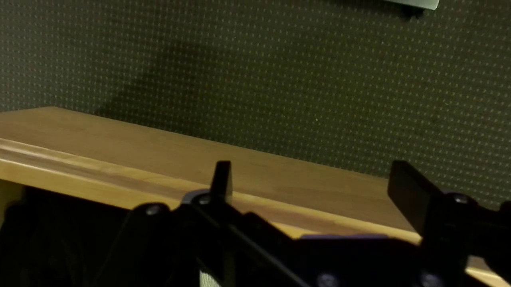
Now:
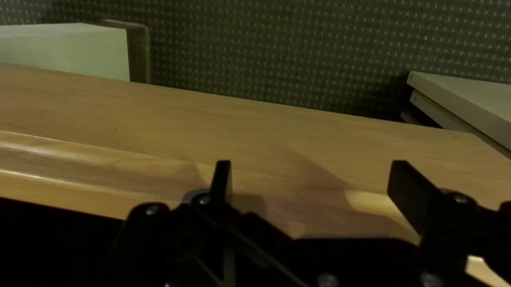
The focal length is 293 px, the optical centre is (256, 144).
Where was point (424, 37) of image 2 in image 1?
hidden
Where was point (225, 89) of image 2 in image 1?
hidden
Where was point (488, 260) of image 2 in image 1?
on the gripper
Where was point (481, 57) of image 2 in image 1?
hidden
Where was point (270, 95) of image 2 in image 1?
hidden
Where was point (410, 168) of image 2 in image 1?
on the gripper
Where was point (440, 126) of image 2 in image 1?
hidden
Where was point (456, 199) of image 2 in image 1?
on the gripper
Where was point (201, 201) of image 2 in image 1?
on the gripper
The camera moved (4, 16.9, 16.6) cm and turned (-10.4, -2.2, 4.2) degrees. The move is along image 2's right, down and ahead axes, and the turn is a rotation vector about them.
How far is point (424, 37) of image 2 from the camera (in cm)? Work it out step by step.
In image 1: hidden, so can't triangulate
Estimated depth: about 77.2 cm
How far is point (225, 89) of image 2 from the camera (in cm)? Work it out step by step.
In image 1: hidden, so can't triangulate
Estimated depth: about 90.5 cm
